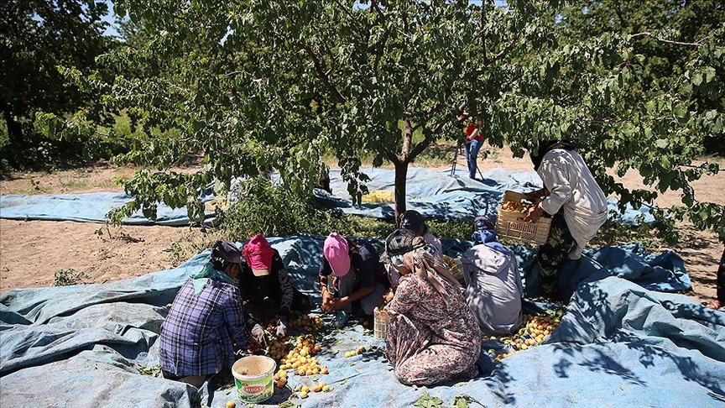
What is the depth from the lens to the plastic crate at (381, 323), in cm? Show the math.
Edges: (381, 309), (381, 339)
Physical span parallel to the image plane ≈ 25.8 cm
Span in the image = 339 − 309 = 30 px
Focal length ≈ 510 px
Depth = focal length × physical span ÷ span in the image = 510 × 25.8 ÷ 30 = 438.6 cm
